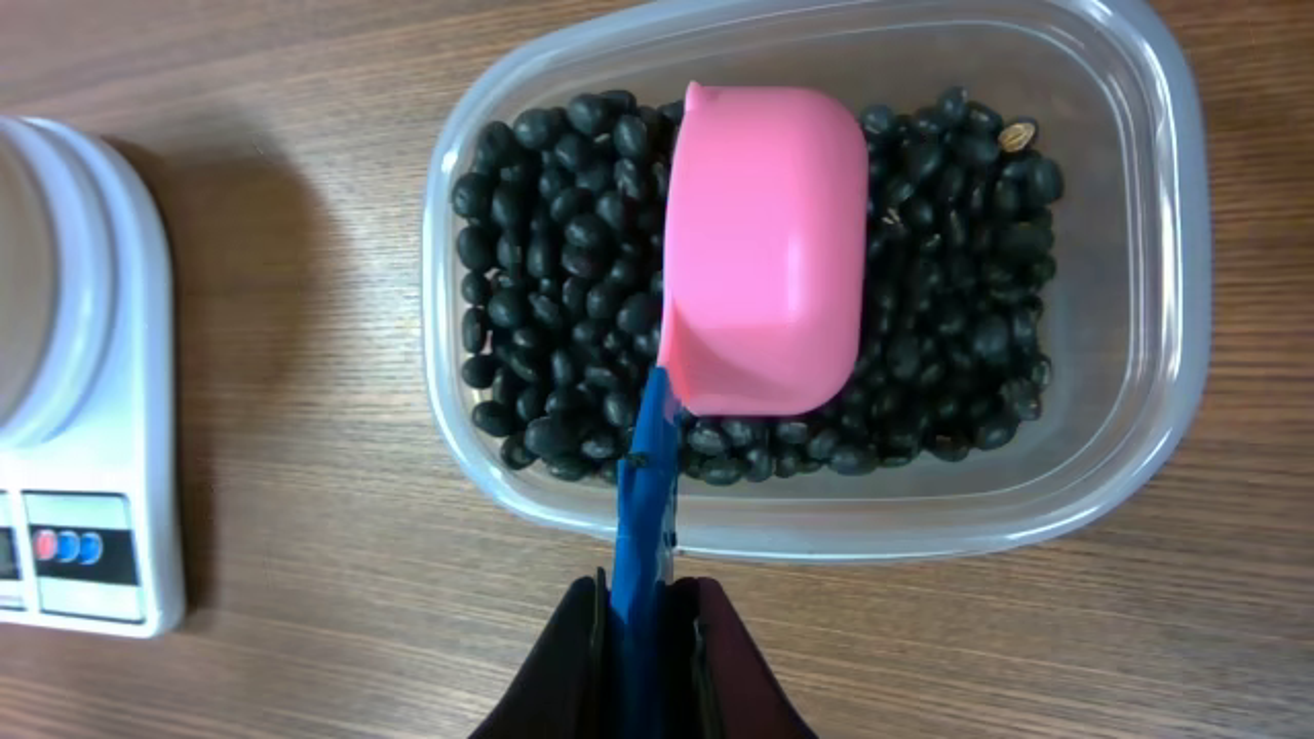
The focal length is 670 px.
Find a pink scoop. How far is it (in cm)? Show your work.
Location: (768, 171)
Opposite edges: (666, 246), (863, 258)
Size in pixels = √((863 - 666)² + (258 - 246)²) = 197 px
Actual size ≈ 3.9 cm
Depth = focal length × actual size / size in pixels = 670 × 3.9 / 197 = 13.3 cm
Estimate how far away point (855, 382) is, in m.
0.166
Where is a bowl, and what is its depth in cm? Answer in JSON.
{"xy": [1074, 62], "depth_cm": 12.9}
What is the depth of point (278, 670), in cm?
26.8
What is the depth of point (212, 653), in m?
0.279
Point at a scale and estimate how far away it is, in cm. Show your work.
Location: (89, 499)
Opposite edges: (92, 138), (92, 631)
Size in pixels = 631 - 138 = 493 px
Actual size ≈ 20.6 cm
Depth = focal length × actual size / size in pixels = 670 × 20.6 / 493 = 28.0 cm
